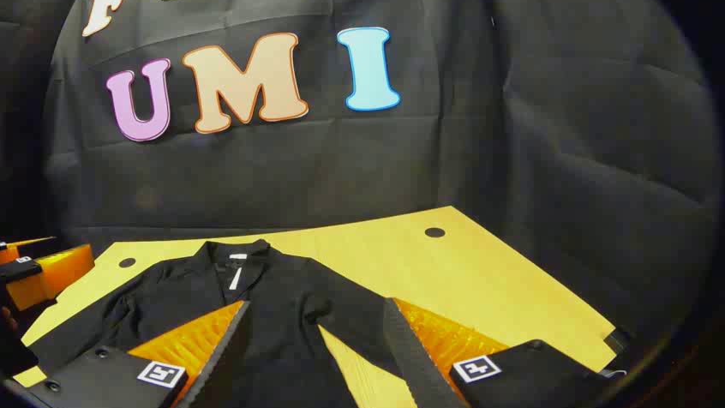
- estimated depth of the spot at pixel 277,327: 403 millimetres
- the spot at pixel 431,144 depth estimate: 877 millimetres
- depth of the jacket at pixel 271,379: 300 millimetres
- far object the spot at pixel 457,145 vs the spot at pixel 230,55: the spot at pixel 457,145
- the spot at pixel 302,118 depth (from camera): 803 millimetres
